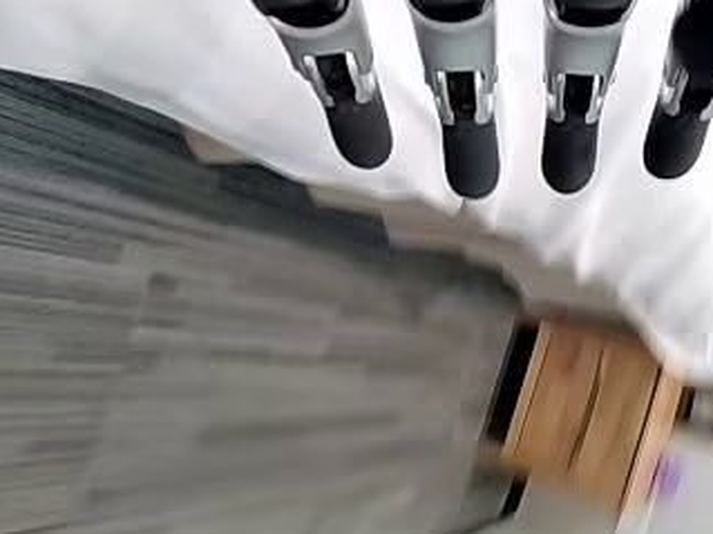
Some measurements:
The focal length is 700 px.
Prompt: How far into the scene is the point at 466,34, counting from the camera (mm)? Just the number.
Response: 127

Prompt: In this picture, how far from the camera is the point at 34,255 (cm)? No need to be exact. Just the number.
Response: 67

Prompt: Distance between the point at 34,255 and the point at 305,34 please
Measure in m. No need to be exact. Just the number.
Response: 0.58

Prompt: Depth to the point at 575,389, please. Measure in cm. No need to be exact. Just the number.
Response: 128

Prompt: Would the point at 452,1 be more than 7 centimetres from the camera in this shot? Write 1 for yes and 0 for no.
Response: 1

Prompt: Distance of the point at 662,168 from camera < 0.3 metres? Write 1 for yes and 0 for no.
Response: 1

